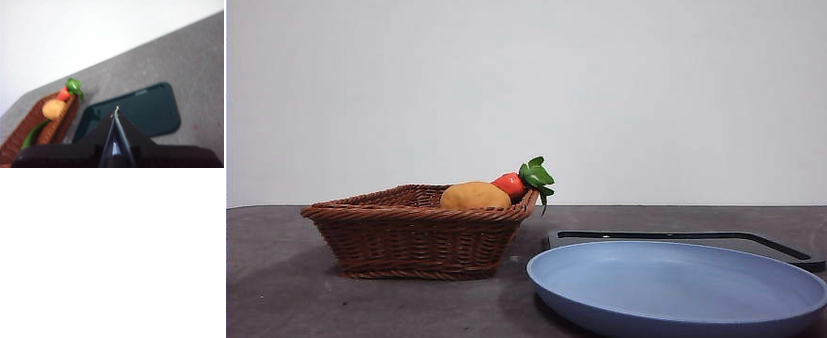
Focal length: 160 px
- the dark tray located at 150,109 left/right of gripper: Right
